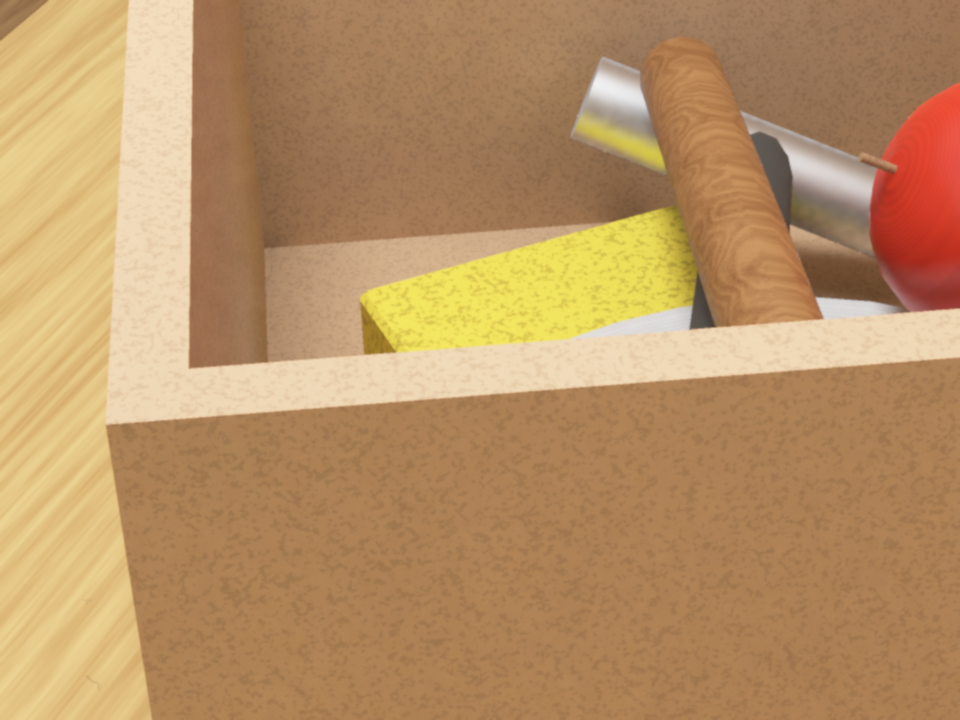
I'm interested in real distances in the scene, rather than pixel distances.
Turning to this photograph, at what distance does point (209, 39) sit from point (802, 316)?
14.8 centimetres

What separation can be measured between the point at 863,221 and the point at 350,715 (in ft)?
1.20

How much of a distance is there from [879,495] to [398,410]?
0.08 meters

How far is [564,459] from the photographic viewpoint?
39.1 centimetres

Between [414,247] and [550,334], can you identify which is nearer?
[550,334]

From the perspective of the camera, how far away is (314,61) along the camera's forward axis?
2.502 ft

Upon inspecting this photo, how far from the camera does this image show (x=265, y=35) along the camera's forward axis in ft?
2.48

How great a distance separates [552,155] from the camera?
0.79 m

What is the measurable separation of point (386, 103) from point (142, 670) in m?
0.21

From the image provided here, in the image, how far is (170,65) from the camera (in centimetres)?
46.6

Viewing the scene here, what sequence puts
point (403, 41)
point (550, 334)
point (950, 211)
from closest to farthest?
1. point (950, 211)
2. point (550, 334)
3. point (403, 41)

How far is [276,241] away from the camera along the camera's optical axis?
801 mm

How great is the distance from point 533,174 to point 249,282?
0.16 meters

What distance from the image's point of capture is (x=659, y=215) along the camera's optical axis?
2.481 feet

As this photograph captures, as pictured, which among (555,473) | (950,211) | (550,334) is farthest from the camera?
(550,334)

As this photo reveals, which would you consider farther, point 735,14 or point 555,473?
point 735,14

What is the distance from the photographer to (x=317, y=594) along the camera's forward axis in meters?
0.40

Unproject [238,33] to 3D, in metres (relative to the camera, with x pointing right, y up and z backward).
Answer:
(-0.071, 0.096, -0.721)

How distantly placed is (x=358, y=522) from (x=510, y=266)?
348 mm

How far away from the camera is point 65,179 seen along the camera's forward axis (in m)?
0.85

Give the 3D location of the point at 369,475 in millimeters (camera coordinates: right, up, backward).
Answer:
(-18, -18, -389)

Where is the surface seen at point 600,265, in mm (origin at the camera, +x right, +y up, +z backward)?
(36, 28, -736)

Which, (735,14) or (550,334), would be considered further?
(735,14)
